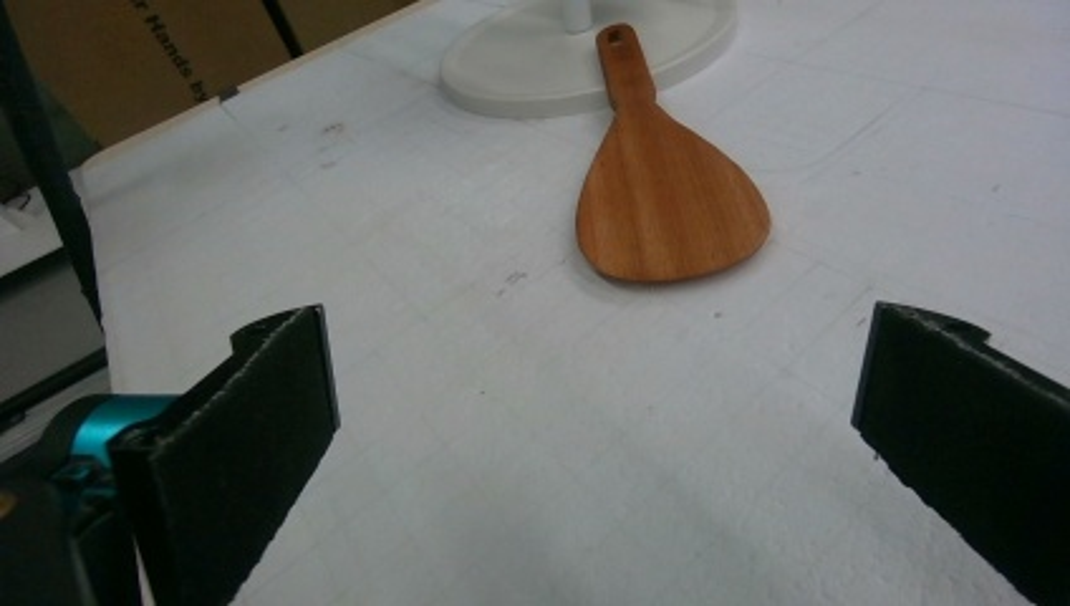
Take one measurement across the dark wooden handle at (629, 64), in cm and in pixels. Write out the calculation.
Actual size ≈ 2.2 cm
Opposite edges: (605, 70), (644, 61)
Size in pixels = √((644 − 605)² + (70 − 61)²) = 40 px
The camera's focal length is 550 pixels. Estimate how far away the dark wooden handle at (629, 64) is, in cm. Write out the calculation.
Depth = focal length × actual size ÷ size in pixels = 550 × 2.2 ÷ 40 = 30.2 cm
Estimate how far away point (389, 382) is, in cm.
20.5
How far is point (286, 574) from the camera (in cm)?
16.1
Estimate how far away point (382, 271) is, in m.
0.255
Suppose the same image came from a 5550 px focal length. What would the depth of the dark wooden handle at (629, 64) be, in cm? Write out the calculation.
Depth = focal length × actual size ÷ size in pixels = 5550 × 2.2 ÷ 40 = 305.3 cm
